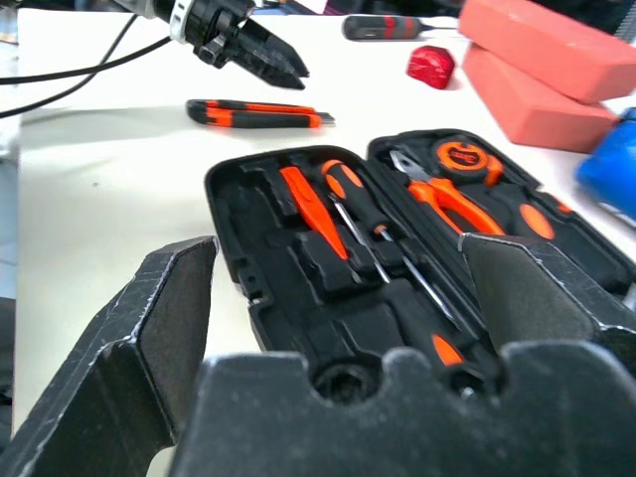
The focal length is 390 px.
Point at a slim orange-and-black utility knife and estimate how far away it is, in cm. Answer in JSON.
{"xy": [258, 113], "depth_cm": 39.8}
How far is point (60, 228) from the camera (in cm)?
27.4
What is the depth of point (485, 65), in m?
0.50
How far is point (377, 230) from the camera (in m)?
0.30
